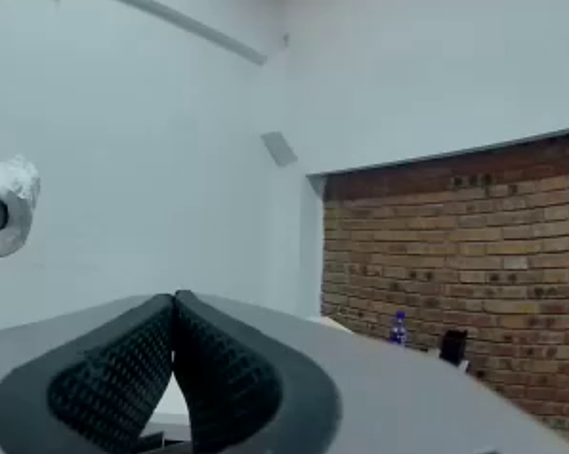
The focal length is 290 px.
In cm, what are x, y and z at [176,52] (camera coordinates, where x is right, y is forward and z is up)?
(-55.0, 133.3, 97.0)

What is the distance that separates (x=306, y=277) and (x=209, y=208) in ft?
2.589

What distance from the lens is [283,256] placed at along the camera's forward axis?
1.936 meters

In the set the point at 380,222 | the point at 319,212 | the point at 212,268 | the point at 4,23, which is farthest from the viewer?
the point at 319,212

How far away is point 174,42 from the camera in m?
1.317

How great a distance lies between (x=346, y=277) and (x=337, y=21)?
168.8cm

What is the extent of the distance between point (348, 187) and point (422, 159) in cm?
51.4

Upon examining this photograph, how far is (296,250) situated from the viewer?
1.883m

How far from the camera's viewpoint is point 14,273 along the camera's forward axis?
2.714 feet

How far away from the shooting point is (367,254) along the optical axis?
1875 mm

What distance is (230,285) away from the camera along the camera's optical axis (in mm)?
1690

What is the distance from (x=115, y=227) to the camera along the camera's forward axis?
1.149m

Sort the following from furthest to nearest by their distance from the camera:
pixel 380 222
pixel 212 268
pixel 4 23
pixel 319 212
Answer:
pixel 319 212
pixel 380 222
pixel 212 268
pixel 4 23

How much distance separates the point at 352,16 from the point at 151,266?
1.979 meters

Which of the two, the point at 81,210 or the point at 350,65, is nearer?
the point at 81,210

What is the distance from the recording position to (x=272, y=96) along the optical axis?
1947 mm

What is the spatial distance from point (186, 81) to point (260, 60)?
695mm

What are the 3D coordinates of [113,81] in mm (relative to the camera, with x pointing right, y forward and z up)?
(-776, 1068, 678)

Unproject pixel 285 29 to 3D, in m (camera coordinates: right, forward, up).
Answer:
(0.112, 2.029, 1.541)

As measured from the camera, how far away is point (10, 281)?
818 mm

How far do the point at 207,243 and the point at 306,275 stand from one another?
2.319 ft

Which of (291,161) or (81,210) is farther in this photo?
(291,161)

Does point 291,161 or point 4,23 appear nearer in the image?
point 4,23
